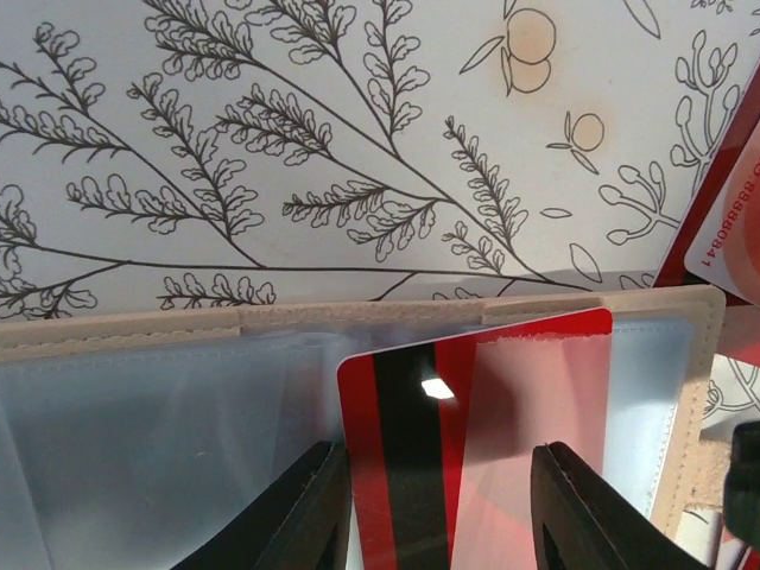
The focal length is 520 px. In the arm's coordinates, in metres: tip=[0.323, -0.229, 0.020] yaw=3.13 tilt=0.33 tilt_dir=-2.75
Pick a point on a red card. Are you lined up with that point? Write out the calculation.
Red card: pixel (403, 404)
Spot straight below the gripper: (435, 453)
Offset right in the image ≈ -0.006 m
Offset up in the image ≈ 0.012 m
Image right, in the arm's axes = (cos(yaw), sin(yaw)) = (cos(3.13), sin(3.13)) = (-1.000, 0.012)
Image up, in the arm's axes = (-sin(yaw), cos(yaw)) = (-0.012, -1.000)
Move = offset right × image right + offset up × image up = -0.006 × (-1.000, 0.012) + 0.012 × (-0.012, -1.000) = (0.006, -0.012) m
New position = tip + move = (0.323, -0.229) + (0.006, -0.012) = (0.329, -0.241) m
Distance to move = √(0.006² + (-0.012)²) = 0.013 m
Lined up (within 0.02 m)? 0.013 < 0.02, so yes
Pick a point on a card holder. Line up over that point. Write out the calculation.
Card holder: pixel (106, 333)
Spot straight below the gripper: (435, 453)
Offset right in the image ≈ -0.052 m
Offset up in the image ≈ 0.029 m
Image right, in the arm's axes = (cos(yaw), sin(yaw)) = (cos(3.13), sin(3.13)) = (-1.000, 0.012)
Image up, in the arm's axes = (-sin(yaw), cos(yaw)) = (-0.012, -1.000)
Move = offset right × image right + offset up × image up = -0.052 × (-1.000, 0.012) + 0.029 × (-0.012, -1.000) = (0.052, -0.030) m
New position = tip + move = (0.323, -0.229) + (0.052, -0.030) = (0.375, -0.259) m
Distance to move = √(0.052² + (-0.030)²) = 0.060 m
Already lined up (within 0.02 m)? 0.060 ≥ 0.02, so no
